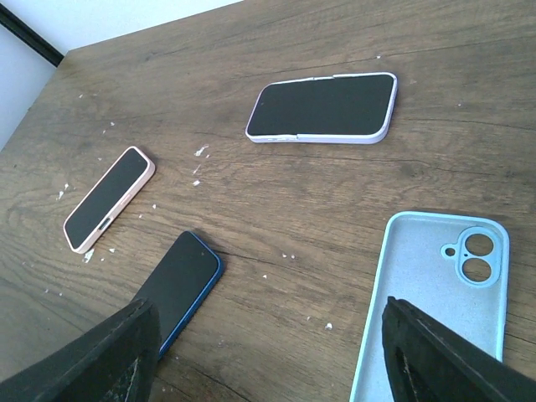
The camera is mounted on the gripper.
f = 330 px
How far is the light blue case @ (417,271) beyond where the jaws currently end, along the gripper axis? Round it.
12 cm.
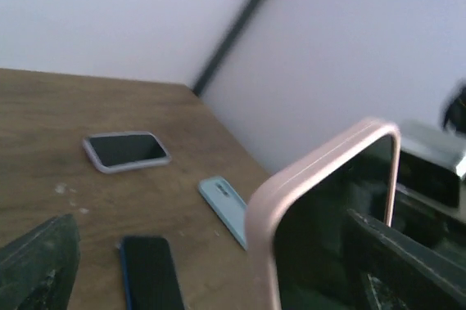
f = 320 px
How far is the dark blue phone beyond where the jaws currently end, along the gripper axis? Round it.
19 cm.
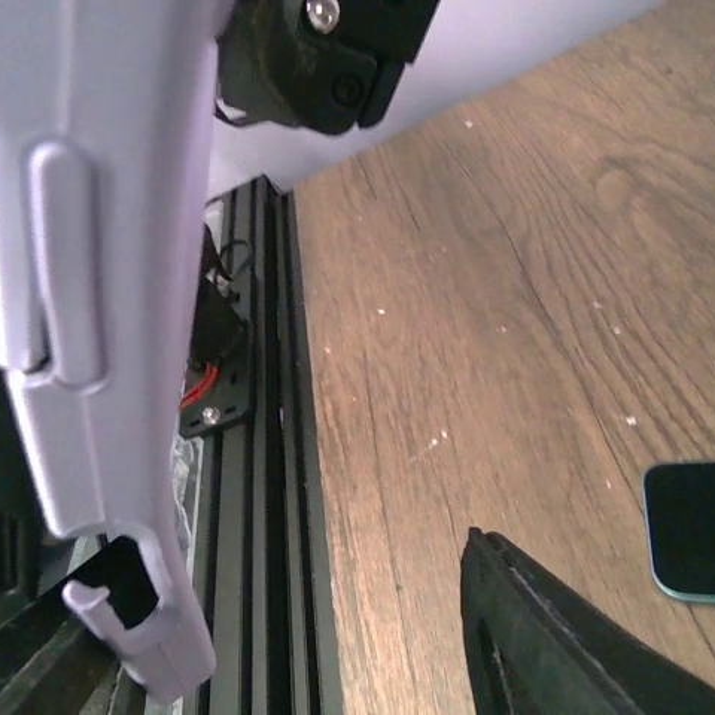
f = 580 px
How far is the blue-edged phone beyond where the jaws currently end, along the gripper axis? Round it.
15 cm.
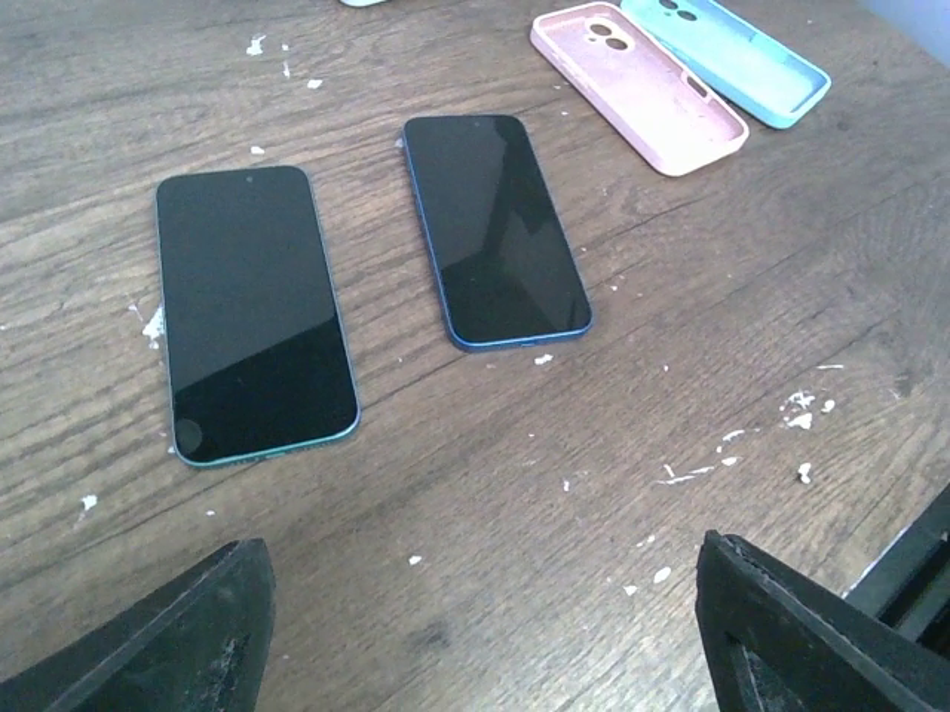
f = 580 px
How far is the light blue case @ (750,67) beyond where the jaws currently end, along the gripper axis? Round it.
39 cm.
